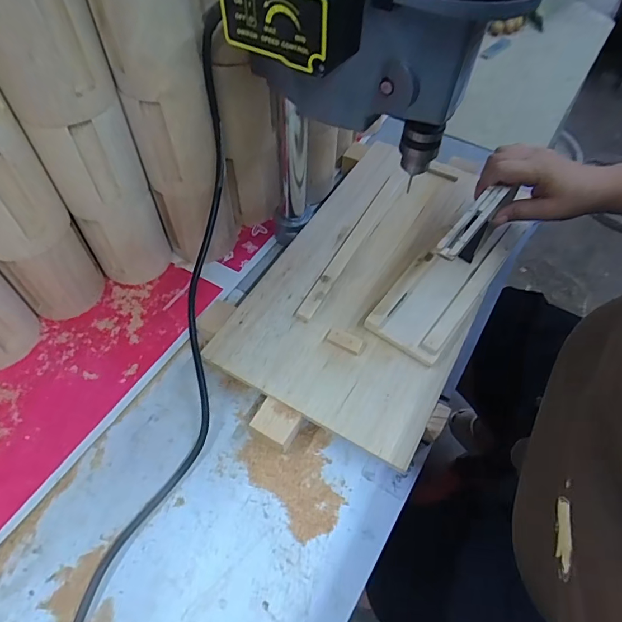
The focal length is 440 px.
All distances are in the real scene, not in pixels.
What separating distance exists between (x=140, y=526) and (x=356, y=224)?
372 mm

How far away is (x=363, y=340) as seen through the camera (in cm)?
41.9

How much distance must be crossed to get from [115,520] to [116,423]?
84mm

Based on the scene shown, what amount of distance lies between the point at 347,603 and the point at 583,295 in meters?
1.40

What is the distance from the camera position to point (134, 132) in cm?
38.0

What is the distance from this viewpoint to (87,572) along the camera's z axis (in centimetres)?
33.7

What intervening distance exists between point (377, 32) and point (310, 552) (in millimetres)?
380

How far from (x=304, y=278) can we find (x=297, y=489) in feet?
0.68

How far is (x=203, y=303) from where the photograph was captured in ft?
1.60

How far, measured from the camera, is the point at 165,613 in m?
0.32

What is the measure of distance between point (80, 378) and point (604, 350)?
0.44 metres

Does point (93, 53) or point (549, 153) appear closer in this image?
point (93, 53)

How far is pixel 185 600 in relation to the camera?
12.92 inches

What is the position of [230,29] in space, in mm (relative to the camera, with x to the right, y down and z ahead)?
(-52, -184, 286)

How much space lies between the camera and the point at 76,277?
439 mm

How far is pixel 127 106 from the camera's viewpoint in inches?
14.15

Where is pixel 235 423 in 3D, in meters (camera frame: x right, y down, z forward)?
(-0.070, 0.105, 0.408)

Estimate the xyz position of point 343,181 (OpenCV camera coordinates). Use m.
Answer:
(0.041, -0.167, 0.564)

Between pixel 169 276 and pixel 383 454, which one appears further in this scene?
pixel 169 276

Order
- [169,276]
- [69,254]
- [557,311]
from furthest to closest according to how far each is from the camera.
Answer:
[557,311], [169,276], [69,254]

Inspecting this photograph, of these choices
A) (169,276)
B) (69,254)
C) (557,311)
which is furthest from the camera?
(557,311)

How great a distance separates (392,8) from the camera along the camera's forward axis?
26.2cm

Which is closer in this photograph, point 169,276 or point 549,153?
point 549,153
